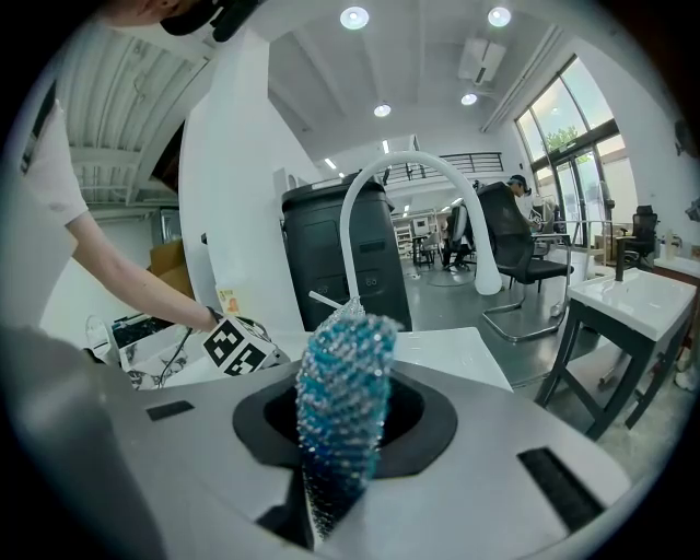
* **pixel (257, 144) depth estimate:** 562 mm.
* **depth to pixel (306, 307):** 794 mm.
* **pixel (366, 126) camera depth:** 3873 mm.
